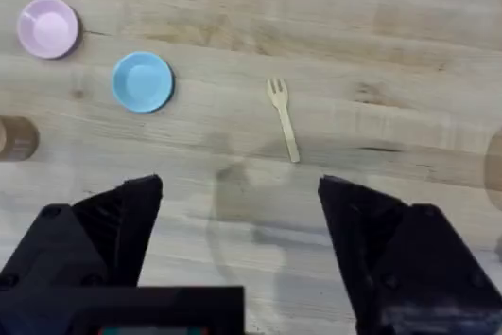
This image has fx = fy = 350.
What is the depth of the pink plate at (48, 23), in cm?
46.5
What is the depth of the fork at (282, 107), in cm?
46.5
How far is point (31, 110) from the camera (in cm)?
46.1
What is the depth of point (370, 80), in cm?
46.2
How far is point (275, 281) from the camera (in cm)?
46.3
